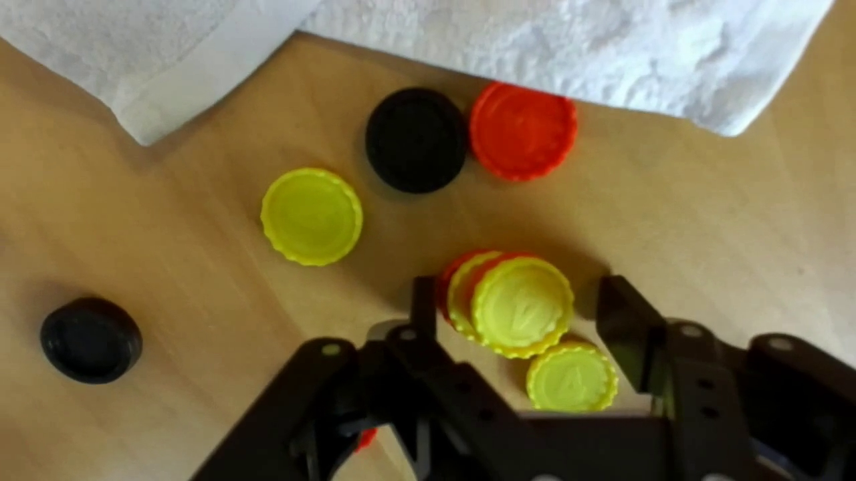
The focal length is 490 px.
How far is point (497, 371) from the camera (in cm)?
17.8
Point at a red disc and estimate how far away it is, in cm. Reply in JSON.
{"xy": [523, 131], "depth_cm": 14.7}
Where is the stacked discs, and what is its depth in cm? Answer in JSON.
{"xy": [525, 308], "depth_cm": 14.8}
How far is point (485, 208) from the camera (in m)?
0.159
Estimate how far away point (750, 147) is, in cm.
15.1
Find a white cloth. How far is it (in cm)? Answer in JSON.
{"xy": [569, 53], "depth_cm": 12.6}
